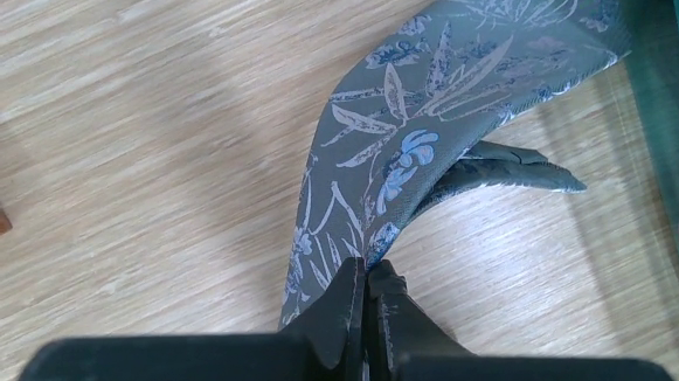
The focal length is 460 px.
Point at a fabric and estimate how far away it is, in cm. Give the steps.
Location: (512, 39)
Endpoints: (301, 186), (628, 37)
Size in the image = √((628 − 301)² + (186 − 37)²) = 359 px
Real size ≈ 16.6 cm
Distance from the camera = focal length × real size / size in the image = 460 × 16.6 / 359 = 21.3 cm
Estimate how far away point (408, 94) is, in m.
0.188
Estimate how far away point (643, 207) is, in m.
0.240
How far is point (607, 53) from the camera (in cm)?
20.8
